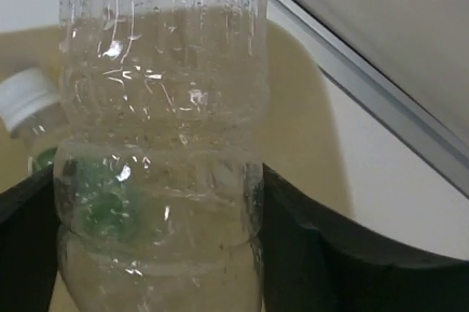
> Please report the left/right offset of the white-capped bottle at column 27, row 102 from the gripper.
Roughly 6.2 cm left.
